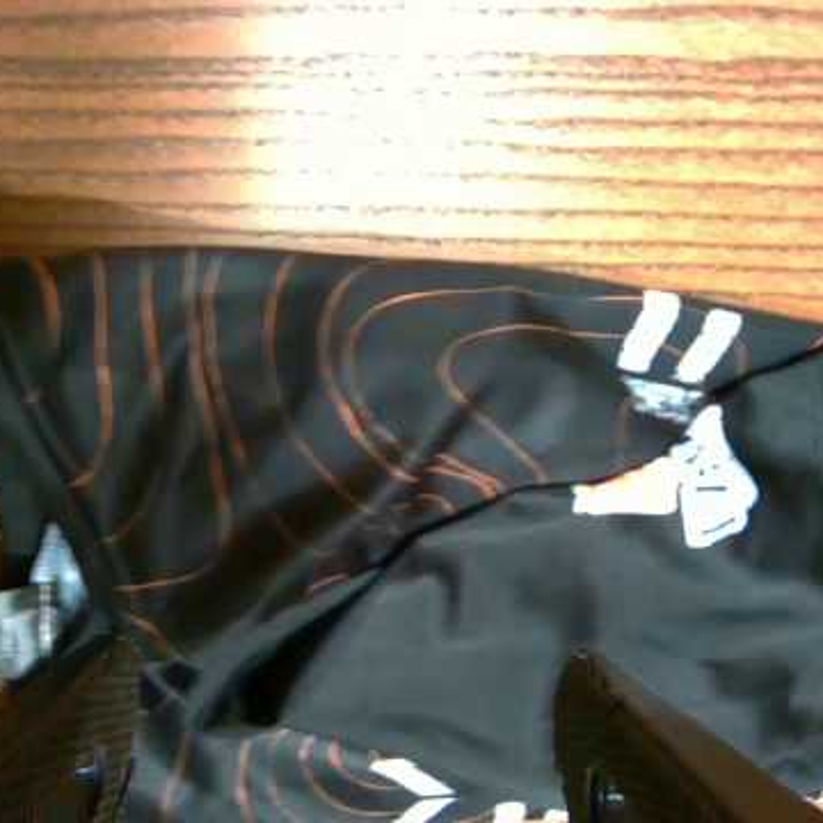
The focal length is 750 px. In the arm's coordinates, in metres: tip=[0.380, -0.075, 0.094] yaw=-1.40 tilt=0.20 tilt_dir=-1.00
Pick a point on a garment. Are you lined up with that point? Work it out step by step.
Garment: pixel (316, 437)
Where the gripper would land: (278, 418)
Error right in the picture ≈ 0.009 m
Error up in the picture ≈ -0.006 m
Picture right, in the arm's axes = (cos(yaw), sin(yaw)) = (cos(-1.40), sin(-1.40)) = (0.170, -0.985)
Picture up, in the arm's axes = (-sin(yaw), cos(yaw)) = (0.985, 0.170)
Move = error right · picture right + error up · picture up = 0.009 · (0.170, -0.985) + (-0.006) · (0.985, 0.170) = (-0.004, -0.010) m
Target = tip + move = (0.380, -0.075) + (-0.004, -0.010) = (0.376, -0.085) m
Distance to move = √((-0.004)² + (-0.010)²) = 0.011 m
Lined up (within 0.02 m)? 0.011 < 0.02, so yes
